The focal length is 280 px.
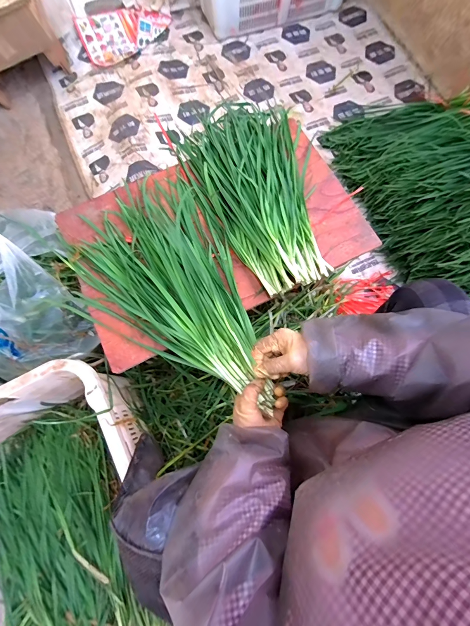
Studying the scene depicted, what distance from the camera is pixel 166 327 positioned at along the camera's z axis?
1.660 feet

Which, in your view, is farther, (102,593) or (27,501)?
(27,501)

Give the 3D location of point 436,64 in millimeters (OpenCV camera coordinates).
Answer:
(737, -910, 1044)

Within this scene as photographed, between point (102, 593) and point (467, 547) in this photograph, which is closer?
point (467, 547)

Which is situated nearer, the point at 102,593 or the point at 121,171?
the point at 102,593

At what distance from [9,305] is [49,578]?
581 millimetres

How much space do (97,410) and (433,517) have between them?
0.508 m

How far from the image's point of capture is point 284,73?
1.101 m

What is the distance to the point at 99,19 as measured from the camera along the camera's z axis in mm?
1110

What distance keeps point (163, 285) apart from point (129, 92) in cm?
94.1

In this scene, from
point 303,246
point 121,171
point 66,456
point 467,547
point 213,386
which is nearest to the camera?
point 467,547

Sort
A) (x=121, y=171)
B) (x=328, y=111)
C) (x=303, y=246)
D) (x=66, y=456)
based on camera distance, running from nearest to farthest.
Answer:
(x=303, y=246), (x=66, y=456), (x=121, y=171), (x=328, y=111)

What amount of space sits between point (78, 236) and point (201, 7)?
119.7 cm

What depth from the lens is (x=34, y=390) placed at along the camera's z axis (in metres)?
0.574

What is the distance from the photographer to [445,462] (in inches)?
9.26

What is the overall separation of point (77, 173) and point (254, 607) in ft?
4.026

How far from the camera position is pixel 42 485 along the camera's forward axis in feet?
2.154

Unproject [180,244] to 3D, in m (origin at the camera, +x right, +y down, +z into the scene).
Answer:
(-0.109, -0.137, 0.569)

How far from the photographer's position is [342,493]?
0.263m

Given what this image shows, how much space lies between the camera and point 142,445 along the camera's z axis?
54.2cm

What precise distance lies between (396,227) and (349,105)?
542 millimetres

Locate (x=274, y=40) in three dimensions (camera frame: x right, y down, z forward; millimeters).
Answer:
(156, -1072, 1118)

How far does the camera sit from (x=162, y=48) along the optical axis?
1110mm
